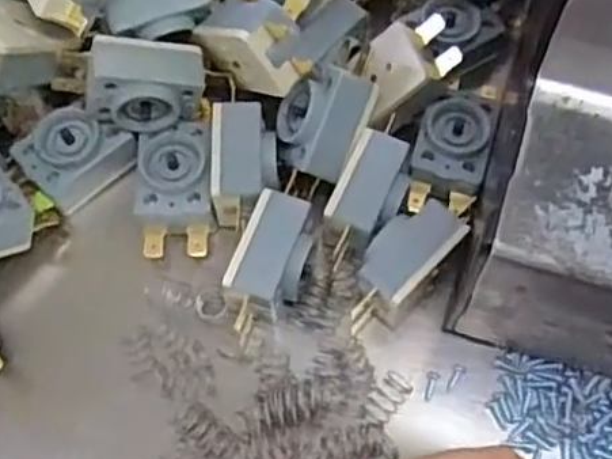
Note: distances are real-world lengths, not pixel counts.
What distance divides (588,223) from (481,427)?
0.288 feet

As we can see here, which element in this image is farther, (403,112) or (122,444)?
(403,112)

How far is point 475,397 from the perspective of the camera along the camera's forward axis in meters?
0.265

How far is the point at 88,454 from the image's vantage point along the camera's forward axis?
10.28 inches

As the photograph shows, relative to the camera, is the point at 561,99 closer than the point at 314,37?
Yes

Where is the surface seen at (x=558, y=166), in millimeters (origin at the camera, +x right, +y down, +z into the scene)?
(66, -17, 211)

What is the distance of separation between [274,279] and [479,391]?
0.077 m

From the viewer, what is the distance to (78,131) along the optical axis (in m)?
0.290

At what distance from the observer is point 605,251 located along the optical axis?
20.1 centimetres

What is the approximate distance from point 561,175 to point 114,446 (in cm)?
16.0

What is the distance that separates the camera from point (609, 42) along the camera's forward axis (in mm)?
205

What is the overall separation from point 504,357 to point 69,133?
0.169 metres

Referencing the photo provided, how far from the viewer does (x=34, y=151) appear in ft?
0.945

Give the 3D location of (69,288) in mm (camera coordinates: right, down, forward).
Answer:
(-82, 21, 287)

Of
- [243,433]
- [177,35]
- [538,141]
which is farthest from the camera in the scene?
[177,35]

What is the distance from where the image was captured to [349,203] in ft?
0.885

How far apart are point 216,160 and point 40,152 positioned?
0.207ft

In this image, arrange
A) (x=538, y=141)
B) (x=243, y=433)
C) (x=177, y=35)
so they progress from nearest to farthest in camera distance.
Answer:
(x=538, y=141), (x=243, y=433), (x=177, y=35)

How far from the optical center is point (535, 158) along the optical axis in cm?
21.2

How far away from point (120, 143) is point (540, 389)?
0.168 m

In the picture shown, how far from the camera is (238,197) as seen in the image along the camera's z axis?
27.2cm

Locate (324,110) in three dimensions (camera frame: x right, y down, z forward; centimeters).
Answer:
(0.6, -4.0, 27.2)

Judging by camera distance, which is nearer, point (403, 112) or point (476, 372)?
point (476, 372)
